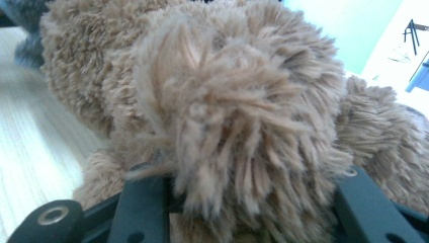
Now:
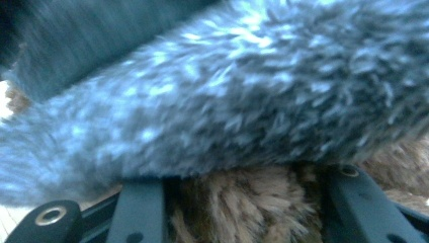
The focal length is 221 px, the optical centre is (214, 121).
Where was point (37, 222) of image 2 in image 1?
on the gripper
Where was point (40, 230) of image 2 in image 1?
on the gripper
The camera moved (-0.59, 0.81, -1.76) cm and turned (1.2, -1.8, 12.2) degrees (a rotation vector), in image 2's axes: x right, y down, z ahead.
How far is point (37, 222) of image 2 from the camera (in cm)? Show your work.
Same point in image 1: it moves with the camera, so can't triangulate
Depth ~ 5.5 cm
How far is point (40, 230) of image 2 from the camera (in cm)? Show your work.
Same point in image 1: it moves with the camera, so can't triangulate
Depth ~ 5.2 cm
